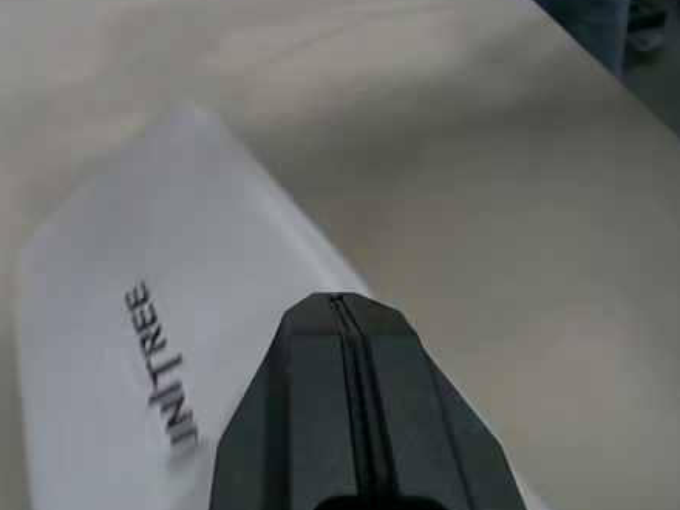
### What's the 3D distance the spot at pixel (189, 289) to the spot at pixel (186, 408) in cm?
3.2

### How far does the camera sit from the spot at pixel (339, 418) in cm?
6.5

### Estimate the distance that separates the spot at pixel (373, 467) and the spot at pixel (339, 418). Report lengths in cm.
0.6

### For this photo, is the spot at pixel (373, 467) or the spot at pixel (261, 184) closer to the camera?
spot at pixel (373, 467)

